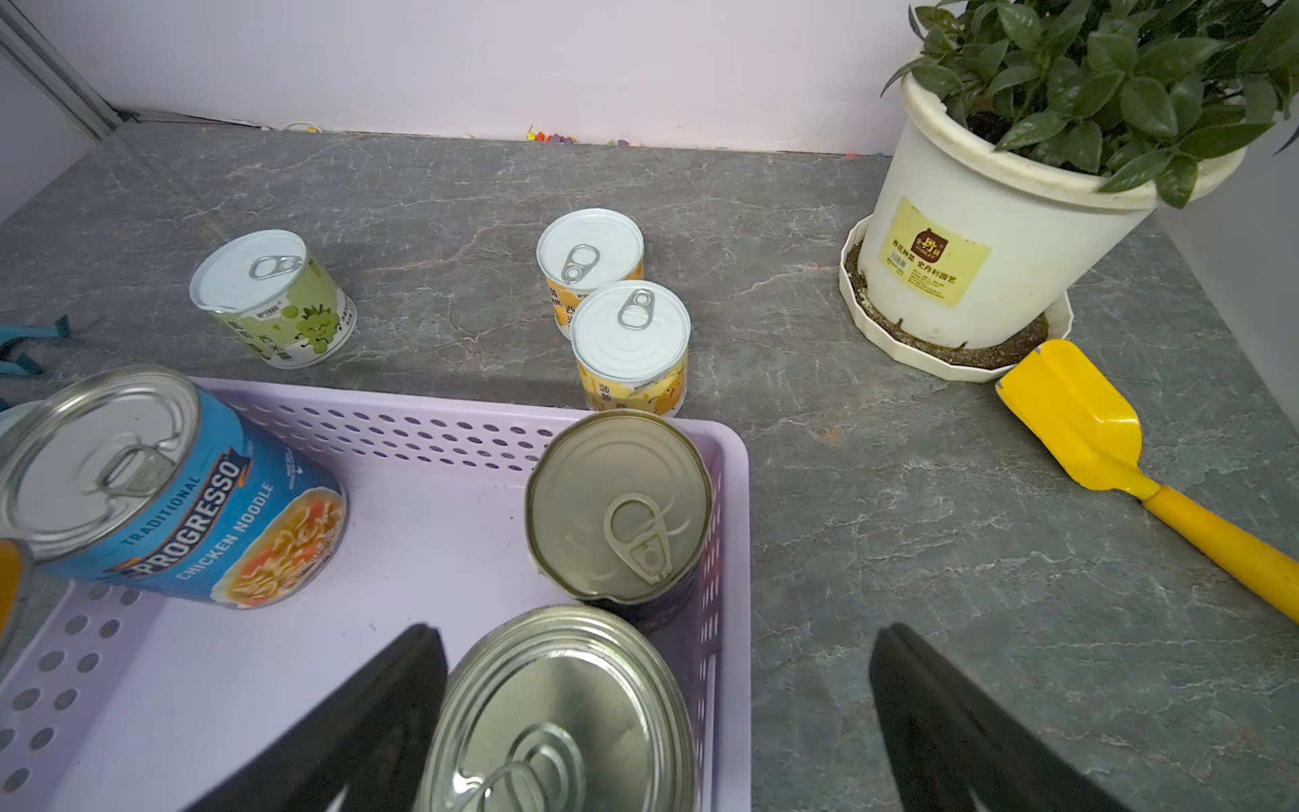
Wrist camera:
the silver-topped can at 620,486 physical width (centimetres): 7.3
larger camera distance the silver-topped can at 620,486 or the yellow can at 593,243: yellow can
